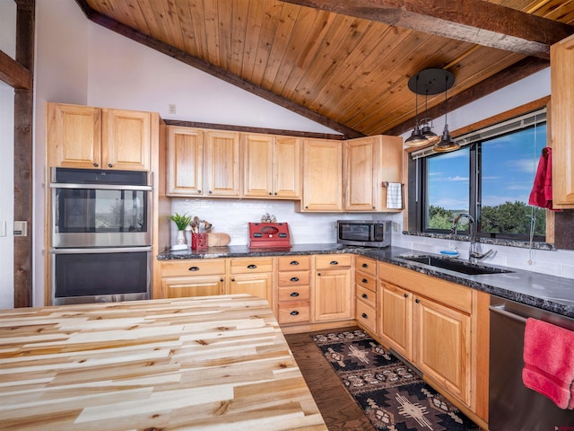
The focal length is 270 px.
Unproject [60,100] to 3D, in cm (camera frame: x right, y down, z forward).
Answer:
(-203, -103, 242)

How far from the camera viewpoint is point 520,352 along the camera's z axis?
1331 mm

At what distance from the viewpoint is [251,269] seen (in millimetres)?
2672

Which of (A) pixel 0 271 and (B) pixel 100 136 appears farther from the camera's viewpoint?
(B) pixel 100 136

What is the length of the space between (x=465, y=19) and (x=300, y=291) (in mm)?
2426

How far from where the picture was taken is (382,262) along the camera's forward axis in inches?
97.6

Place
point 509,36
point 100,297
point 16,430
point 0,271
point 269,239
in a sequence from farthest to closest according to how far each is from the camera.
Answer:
point 269,239 > point 100,297 > point 0,271 > point 509,36 > point 16,430

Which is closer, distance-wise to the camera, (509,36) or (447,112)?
(509,36)

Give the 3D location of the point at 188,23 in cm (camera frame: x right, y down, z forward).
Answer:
(-92, -179, 253)

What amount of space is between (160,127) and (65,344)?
224cm

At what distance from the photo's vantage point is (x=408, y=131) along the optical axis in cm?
306

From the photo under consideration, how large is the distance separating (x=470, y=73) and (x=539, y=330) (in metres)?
1.90

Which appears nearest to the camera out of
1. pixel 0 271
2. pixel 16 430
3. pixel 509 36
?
pixel 16 430

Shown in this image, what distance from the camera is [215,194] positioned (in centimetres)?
287

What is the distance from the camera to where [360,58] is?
2.25m

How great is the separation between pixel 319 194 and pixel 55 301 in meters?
2.65

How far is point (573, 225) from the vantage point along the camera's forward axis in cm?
163

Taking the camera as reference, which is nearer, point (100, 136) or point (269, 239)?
point (100, 136)

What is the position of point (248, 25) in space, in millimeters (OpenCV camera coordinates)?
(-319, -1587, 2258)

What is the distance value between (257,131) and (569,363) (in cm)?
308

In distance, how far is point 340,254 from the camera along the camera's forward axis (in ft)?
9.57

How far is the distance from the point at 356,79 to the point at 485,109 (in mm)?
1109

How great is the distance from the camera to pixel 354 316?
9.68ft
